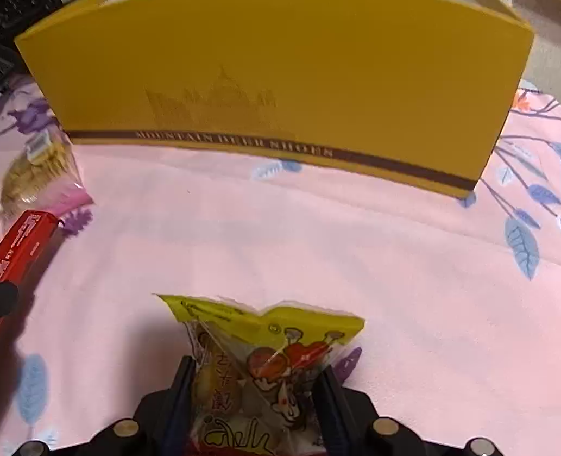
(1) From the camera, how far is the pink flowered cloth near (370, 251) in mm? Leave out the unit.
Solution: 171
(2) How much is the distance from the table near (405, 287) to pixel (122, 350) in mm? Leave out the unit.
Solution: 146
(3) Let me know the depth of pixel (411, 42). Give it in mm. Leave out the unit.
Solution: 125
